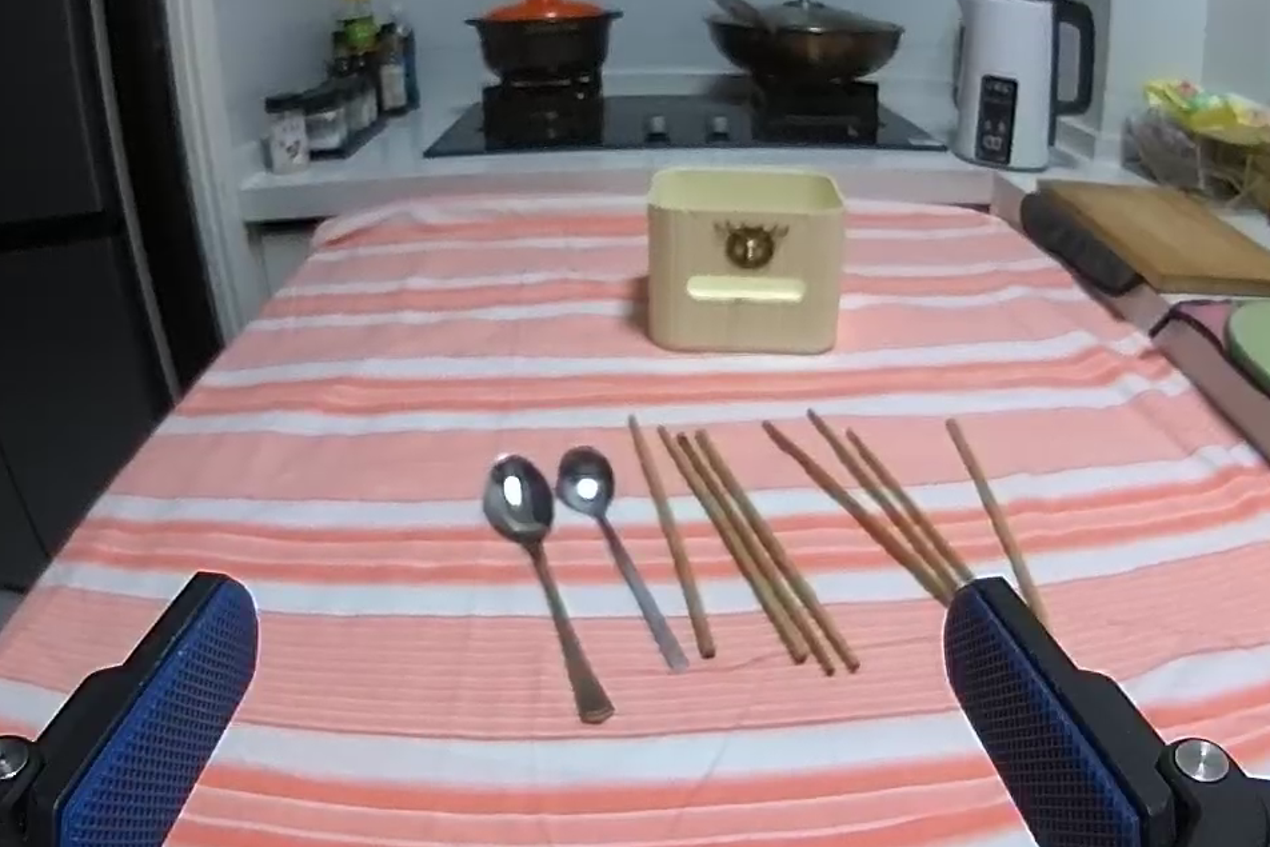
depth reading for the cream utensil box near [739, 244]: 64.2 centimeters
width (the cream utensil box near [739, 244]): 15.6 centimeters
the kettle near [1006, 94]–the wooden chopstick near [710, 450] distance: 73.2 centimeters
